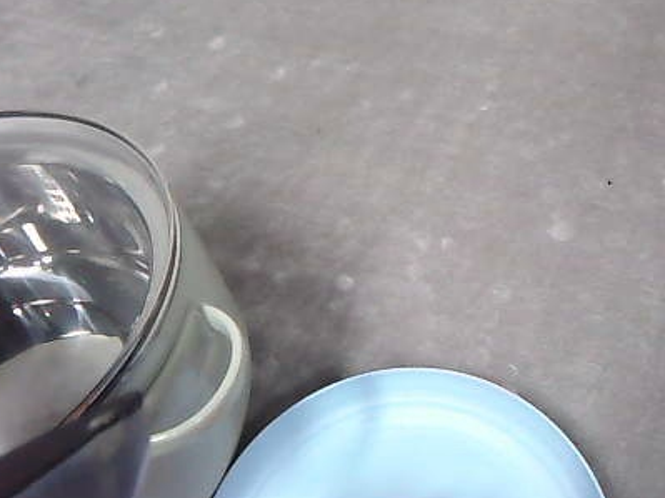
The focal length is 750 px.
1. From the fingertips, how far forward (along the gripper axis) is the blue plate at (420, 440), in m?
0.228 m.
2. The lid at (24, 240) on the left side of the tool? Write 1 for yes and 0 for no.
1
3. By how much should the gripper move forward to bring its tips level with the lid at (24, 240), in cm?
29.4 cm.
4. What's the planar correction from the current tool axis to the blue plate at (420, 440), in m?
Right by 0.005 m, down by 0.161 m.
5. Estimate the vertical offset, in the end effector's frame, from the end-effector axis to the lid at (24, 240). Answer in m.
Down by 0.070 m.
